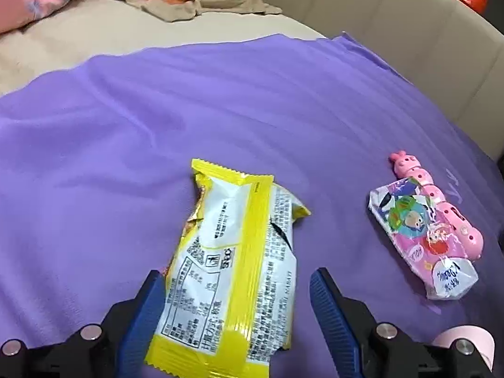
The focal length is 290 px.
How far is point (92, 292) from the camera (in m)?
0.110
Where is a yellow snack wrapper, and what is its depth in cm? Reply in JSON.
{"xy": [235, 277], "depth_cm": 12.0}
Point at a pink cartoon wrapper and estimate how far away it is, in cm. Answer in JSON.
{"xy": [422, 245], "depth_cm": 17.4}
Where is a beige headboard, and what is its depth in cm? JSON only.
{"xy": [380, 1], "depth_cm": 56.9}
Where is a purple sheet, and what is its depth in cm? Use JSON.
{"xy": [76, 151], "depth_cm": 15.3}
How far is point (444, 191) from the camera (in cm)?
28.5
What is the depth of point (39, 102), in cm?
18.1
